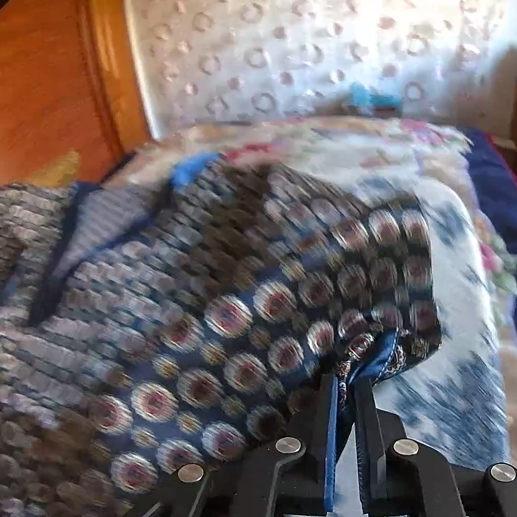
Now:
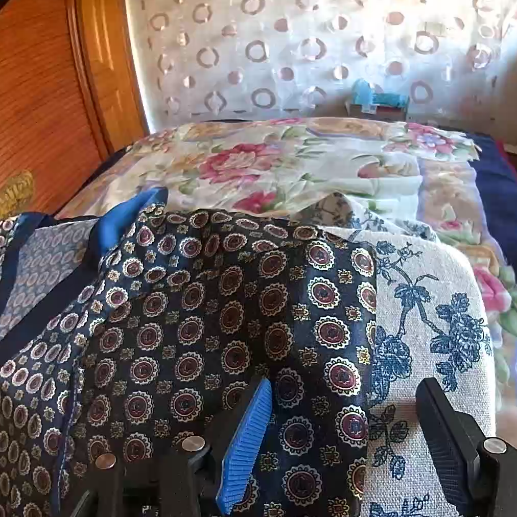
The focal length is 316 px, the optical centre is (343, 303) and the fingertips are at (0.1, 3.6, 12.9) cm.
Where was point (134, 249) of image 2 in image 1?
[210, 185]
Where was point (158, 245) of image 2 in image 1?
[230, 185]
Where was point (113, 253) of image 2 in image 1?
[191, 190]
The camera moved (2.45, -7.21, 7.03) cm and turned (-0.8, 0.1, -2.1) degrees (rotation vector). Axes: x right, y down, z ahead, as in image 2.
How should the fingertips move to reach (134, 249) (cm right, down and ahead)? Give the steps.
In image 1: (210, 185)
Lens distortion: too large to triangulate
Depth by eye ≈ 16.8 cm
Right of the camera ≈ -13.4 cm
Down from the camera ≈ -3.5 cm
From the fingertips = (right, down, depth) - fingertips = (-13.4, -3.5, 16.8) - (0.1, 3.6, 12.9) = (-13.5, -7.1, 3.9) cm
Would closing now pinch that exact spot? no
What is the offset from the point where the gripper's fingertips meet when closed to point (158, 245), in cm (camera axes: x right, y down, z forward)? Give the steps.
In image 1: (230, 185)
Lens distortion: too large to triangulate
Depth by eye ≈ 17.2 cm
Right of the camera ≈ -11.7 cm
Down from the camera ≈ -3.7 cm
From the fingertips = (right, down, depth) - fingertips = (-11.7, -3.7, 17.2) - (0.1, 3.6, 12.9) = (-11.8, -7.3, 4.3) cm
Would closing now pinch that exact spot? no
